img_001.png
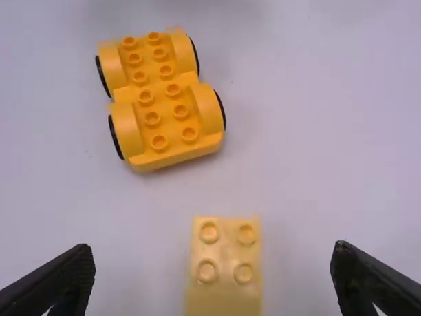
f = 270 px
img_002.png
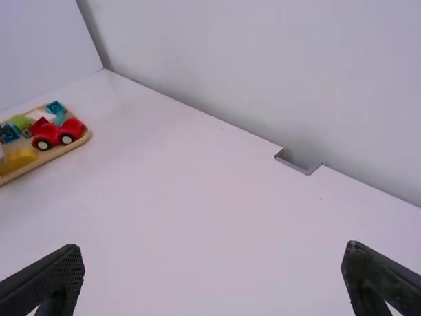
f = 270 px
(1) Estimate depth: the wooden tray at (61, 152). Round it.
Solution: 52 cm
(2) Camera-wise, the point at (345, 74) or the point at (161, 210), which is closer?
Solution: The point at (345, 74)
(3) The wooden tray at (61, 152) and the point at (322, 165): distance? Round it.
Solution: 47 cm
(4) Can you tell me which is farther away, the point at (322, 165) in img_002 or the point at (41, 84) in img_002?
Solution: The point at (41, 84) in img_002
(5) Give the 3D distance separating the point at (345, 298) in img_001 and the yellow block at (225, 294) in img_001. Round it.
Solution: 4 cm
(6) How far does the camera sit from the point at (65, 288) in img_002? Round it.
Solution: 8 cm
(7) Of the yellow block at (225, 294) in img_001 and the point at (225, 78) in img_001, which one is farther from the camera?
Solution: The point at (225, 78) in img_001
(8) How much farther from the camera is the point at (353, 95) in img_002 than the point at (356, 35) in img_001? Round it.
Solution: 10 cm
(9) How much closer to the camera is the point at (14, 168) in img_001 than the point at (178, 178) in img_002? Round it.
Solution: 26 cm
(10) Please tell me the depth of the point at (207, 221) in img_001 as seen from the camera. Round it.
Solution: 12 cm
